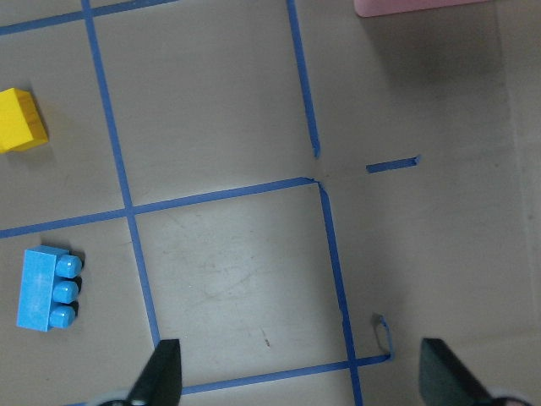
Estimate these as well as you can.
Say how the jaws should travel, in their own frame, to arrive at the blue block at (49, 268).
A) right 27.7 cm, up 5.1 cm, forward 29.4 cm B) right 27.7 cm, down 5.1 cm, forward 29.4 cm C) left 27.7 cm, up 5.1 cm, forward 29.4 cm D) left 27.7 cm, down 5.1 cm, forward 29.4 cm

D) left 27.7 cm, down 5.1 cm, forward 29.4 cm

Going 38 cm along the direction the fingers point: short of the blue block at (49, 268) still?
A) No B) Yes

A) No

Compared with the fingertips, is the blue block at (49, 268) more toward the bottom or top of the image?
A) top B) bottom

A) top

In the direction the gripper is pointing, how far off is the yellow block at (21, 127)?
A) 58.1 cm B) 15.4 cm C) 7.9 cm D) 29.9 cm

D) 29.9 cm

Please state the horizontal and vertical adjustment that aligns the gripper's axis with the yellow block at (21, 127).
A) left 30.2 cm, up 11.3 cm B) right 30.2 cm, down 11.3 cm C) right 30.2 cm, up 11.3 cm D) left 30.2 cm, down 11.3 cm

A) left 30.2 cm, up 11.3 cm

